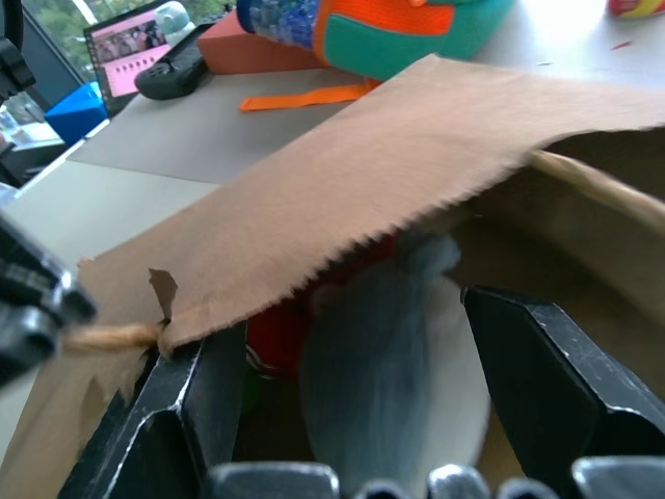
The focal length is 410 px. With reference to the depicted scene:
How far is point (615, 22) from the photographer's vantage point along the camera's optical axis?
34.0cm

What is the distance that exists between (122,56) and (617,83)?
3.030 feet

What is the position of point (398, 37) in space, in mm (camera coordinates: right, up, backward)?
(54, 164, -311)

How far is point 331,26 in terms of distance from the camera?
0.33 m

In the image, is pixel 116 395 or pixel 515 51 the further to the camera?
pixel 515 51

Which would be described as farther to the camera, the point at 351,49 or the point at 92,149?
the point at 92,149

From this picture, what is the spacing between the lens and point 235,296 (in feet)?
0.24

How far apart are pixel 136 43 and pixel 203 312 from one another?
978mm

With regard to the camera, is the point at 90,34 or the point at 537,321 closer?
the point at 537,321

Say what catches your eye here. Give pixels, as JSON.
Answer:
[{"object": "red plush toy", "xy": [272, 339]}, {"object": "fuzzy grey-white ball", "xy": [395, 384]}]

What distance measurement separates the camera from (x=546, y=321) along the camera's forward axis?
7.1cm

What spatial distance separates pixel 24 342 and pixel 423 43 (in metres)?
0.33

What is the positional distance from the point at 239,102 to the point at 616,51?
361mm

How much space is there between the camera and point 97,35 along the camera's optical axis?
896mm

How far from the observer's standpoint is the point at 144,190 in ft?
1.34

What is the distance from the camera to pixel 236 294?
7.4 cm

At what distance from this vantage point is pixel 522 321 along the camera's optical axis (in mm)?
76

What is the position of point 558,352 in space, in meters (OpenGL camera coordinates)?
(0.037, -0.016, -0.065)
